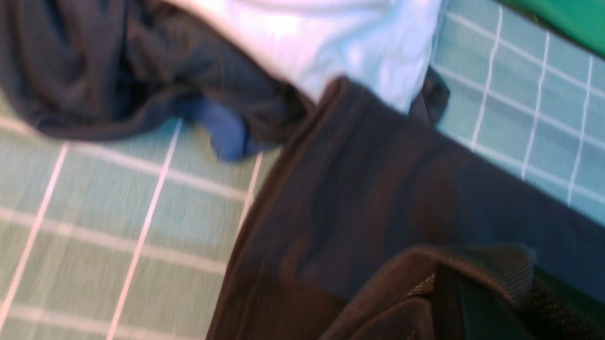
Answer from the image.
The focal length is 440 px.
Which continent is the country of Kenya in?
Africa
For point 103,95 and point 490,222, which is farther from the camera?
Point 490,222
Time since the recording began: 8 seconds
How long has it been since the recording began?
8 seconds
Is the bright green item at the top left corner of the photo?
No, the bright green item is at the top right corner.
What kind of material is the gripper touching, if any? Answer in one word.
Fabric
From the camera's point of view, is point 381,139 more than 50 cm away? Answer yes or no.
No
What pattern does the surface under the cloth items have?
It has a grid of pale lines that form squares or rectangles.
